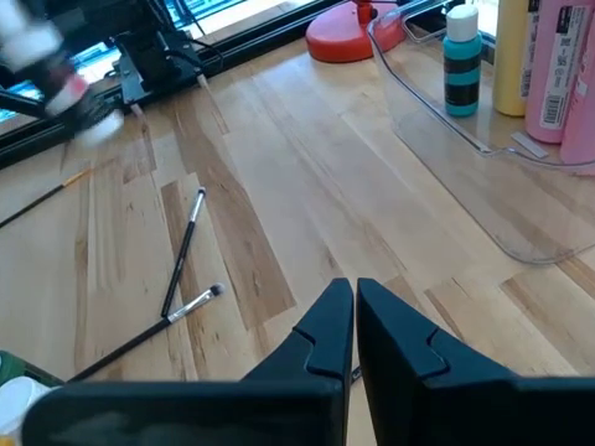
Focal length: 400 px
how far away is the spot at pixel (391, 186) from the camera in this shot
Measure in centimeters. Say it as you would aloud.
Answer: Thirty-seven centimetres.
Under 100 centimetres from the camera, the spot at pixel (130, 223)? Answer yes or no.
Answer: Yes.
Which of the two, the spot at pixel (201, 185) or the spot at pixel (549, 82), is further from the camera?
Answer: The spot at pixel (201, 185).
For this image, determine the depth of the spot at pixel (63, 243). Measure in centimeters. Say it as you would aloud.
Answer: Forty-five centimetres.
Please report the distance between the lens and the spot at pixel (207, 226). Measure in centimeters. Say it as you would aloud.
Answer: Forty centimetres.
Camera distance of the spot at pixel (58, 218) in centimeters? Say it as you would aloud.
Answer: Forty-eight centimetres.
